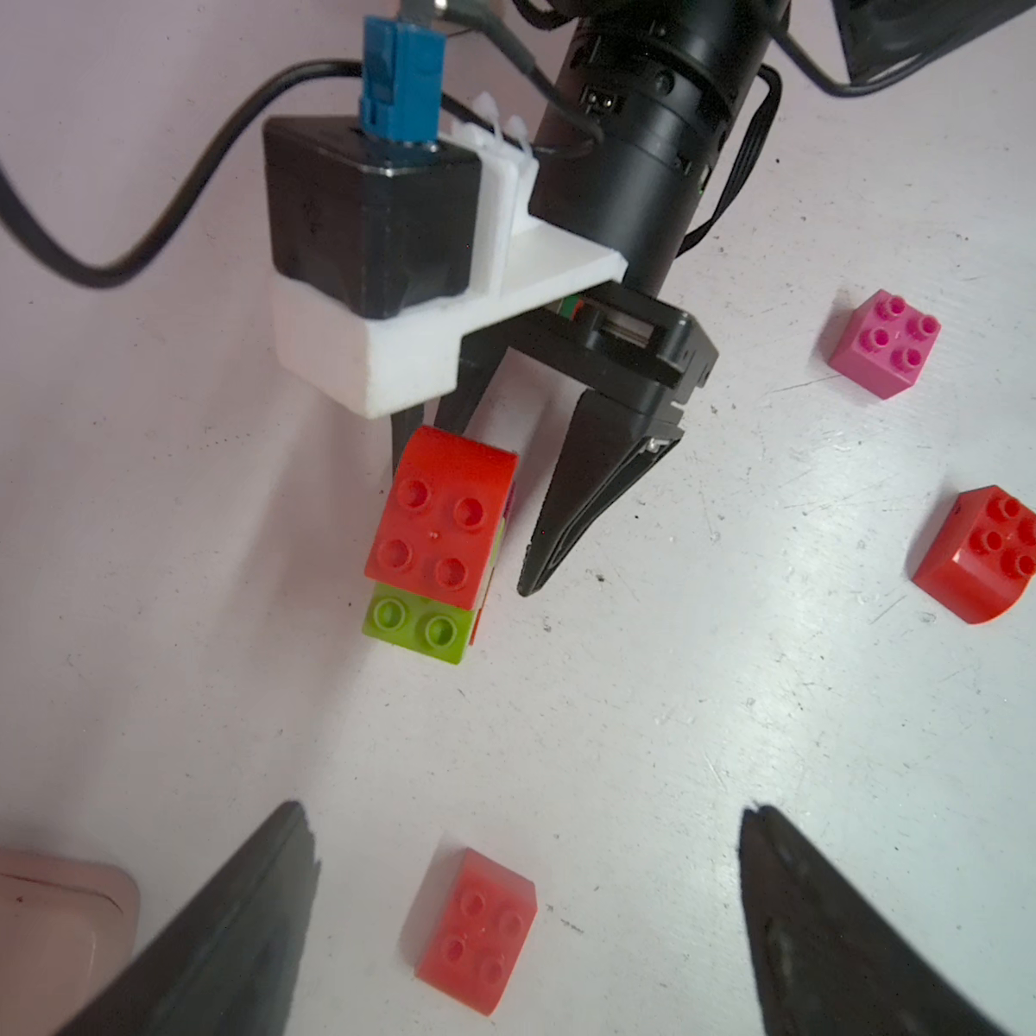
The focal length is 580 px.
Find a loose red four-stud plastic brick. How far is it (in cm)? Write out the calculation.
Pixel: (476, 929)
Endpoints: (441, 917), (521, 950)
Size in pixels = √((521 - 441)² + (950 - 917)²) = 87 px
Real size ≈ 3.2 cm
Distance from the camera = focal length × real size / size in pixels = 580 × 3.2 / 87 = 21.3 cm
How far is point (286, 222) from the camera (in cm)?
11.1
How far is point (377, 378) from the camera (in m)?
0.114
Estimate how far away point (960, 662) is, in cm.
25.7
